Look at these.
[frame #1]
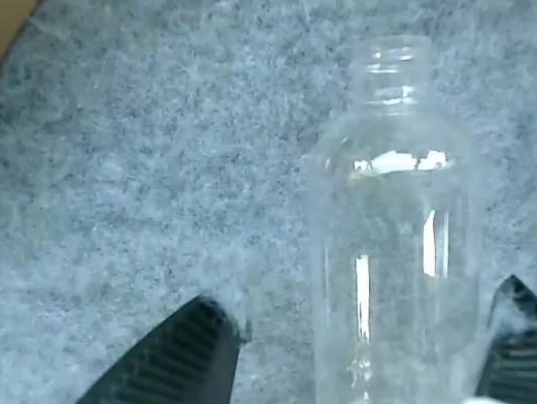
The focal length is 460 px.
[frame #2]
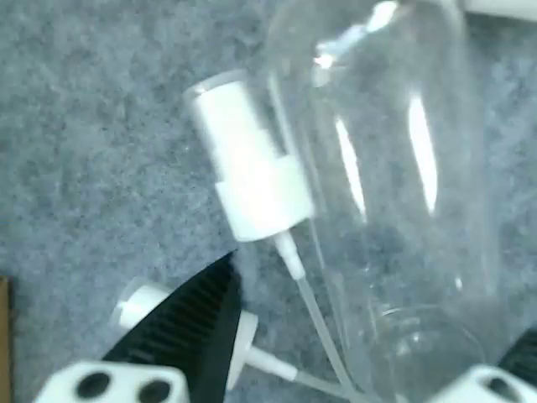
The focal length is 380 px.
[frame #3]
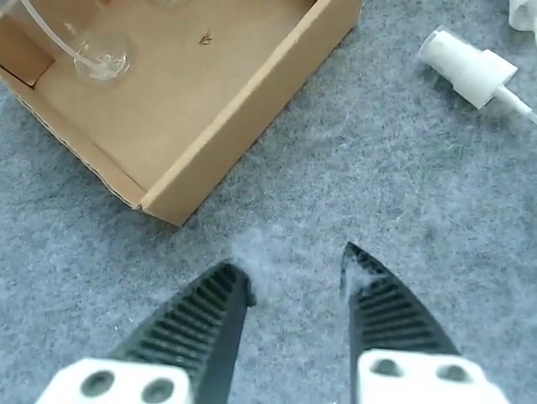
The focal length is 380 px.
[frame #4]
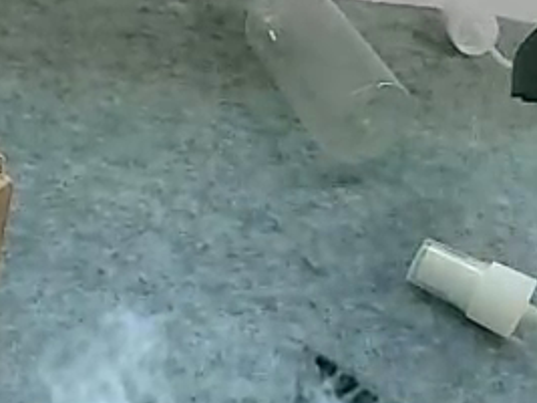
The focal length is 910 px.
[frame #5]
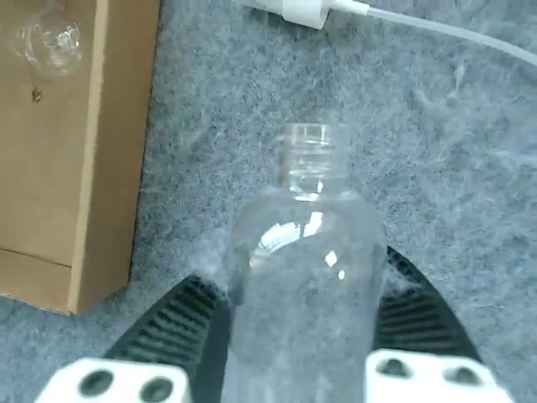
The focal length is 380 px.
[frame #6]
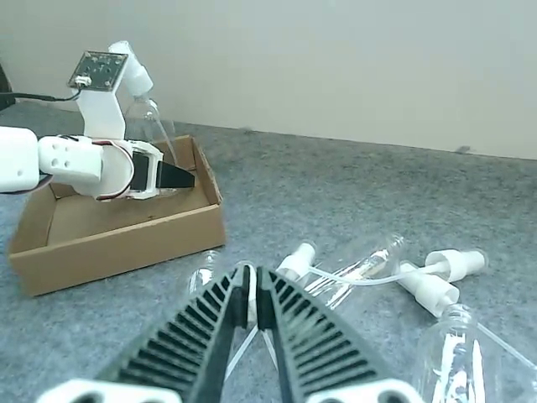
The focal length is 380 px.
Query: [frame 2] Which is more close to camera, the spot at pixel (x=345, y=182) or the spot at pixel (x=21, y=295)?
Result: The spot at pixel (x=345, y=182)
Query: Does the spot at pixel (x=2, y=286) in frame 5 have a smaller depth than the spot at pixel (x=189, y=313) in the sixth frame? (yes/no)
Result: No
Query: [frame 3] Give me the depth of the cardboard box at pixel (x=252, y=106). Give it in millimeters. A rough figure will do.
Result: 180 millimeters
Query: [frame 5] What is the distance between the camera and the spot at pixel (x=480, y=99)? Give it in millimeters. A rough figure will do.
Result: 158 millimeters
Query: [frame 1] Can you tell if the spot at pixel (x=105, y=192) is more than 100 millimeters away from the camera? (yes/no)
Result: Yes
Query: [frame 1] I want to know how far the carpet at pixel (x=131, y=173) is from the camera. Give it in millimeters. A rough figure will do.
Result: 143 millimeters
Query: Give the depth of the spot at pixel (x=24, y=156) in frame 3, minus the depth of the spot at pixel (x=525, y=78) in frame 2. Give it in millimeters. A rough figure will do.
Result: 132 millimeters
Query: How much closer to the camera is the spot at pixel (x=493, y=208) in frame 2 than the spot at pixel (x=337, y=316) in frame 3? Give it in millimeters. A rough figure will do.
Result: 60 millimeters
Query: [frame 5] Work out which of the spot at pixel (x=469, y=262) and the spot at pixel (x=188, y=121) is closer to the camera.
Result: The spot at pixel (x=469, y=262)
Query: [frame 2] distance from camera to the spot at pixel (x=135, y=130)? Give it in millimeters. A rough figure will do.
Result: 122 millimeters
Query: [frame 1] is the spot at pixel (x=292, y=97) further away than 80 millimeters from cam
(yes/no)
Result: Yes
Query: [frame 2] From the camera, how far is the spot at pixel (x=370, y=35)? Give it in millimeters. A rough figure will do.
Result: 108 millimeters
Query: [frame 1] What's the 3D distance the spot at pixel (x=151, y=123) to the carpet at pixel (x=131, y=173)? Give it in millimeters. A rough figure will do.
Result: 17 millimeters
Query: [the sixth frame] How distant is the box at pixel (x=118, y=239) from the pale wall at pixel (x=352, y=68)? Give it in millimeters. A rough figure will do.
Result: 305 millimeters
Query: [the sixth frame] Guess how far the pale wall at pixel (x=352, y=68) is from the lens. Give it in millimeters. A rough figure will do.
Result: 426 millimeters
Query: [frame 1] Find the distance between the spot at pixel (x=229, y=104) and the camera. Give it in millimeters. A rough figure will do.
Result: 136 millimeters
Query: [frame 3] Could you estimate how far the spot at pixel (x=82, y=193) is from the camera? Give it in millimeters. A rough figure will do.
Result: 222 millimeters
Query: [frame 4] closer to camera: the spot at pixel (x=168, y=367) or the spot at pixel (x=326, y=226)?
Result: The spot at pixel (x=168, y=367)
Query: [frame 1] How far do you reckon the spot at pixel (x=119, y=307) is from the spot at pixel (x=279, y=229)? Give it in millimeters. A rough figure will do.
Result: 59 millimeters
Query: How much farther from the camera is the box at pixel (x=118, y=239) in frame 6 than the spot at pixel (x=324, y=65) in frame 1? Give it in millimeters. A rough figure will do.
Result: 152 millimeters
